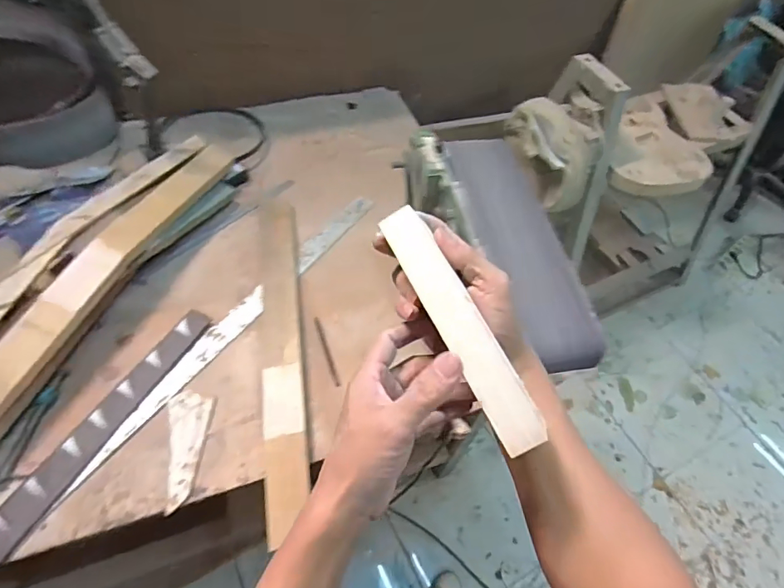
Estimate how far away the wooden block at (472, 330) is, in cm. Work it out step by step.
Endpoints: (396, 210), (532, 448)
True size: about 19.2 cm
Size in pixels = sqrt((532 - 396)^2 + (448 - 210)^2) = 274 px
Focal length: about 490 px
Depth = focal length * true size / size in pixels = 490 * 19.2 / 274 = 34.3 cm
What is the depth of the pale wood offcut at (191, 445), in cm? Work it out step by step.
Endpoints: (198, 393), (165, 515)
True size: about 18.8 cm
Size in pixels = sqrt((198 - 165)^2 + (515 - 393)^2) = 126 px
Depth = focal length * true size / size in pixels = 490 * 18.8 / 126 = 73.1 cm
